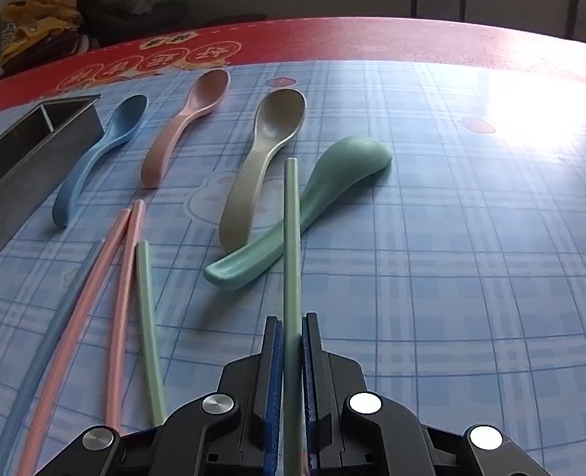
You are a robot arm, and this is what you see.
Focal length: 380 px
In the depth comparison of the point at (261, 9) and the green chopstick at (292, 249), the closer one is the green chopstick at (292, 249).
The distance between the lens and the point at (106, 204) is 23.6 centimetres.
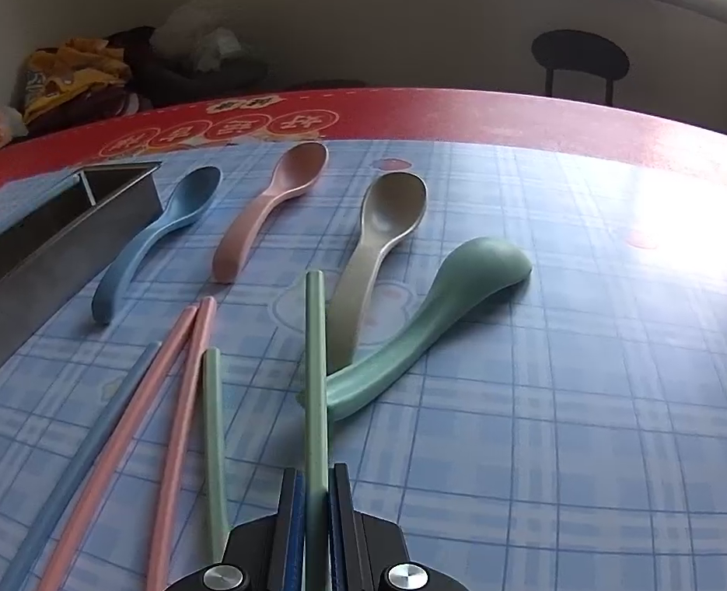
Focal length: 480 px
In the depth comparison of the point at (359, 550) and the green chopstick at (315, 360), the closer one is the point at (359, 550).
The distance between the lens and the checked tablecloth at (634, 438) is 15.3 centimetres.
